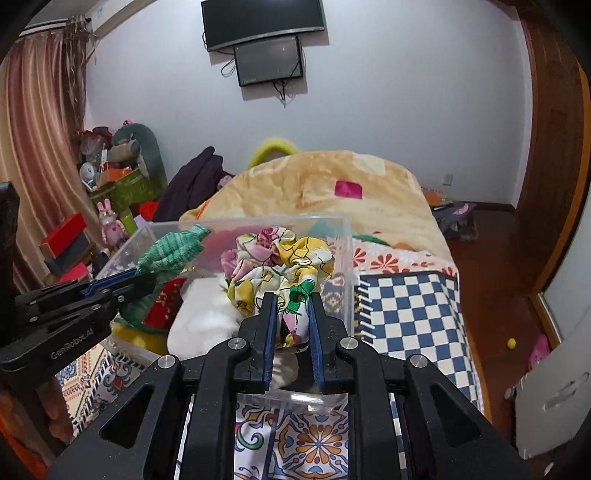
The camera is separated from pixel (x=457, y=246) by 1163 mm.
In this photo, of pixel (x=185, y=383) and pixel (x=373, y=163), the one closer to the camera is pixel (x=185, y=383).
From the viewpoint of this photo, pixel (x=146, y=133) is 1309 mm away.
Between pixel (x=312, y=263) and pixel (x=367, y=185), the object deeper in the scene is pixel (x=367, y=185).
